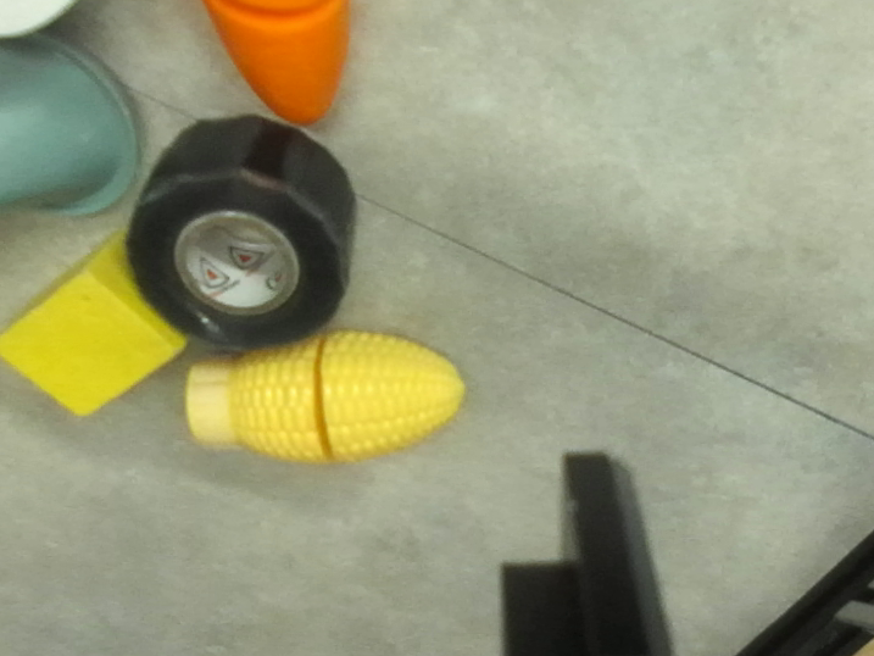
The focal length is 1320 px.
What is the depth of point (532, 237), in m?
0.362
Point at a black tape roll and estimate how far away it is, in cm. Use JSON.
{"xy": [246, 209], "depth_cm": 32.2}
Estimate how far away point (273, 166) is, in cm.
32.4
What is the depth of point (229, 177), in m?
0.318
